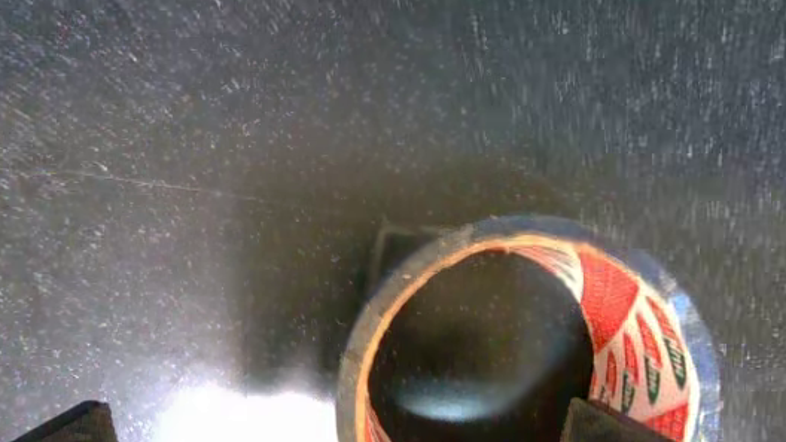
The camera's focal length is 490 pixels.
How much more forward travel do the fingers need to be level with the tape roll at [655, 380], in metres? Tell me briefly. 0.022 m from the fingertips.
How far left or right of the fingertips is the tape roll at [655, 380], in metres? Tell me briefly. 0.080 m right, more or less.
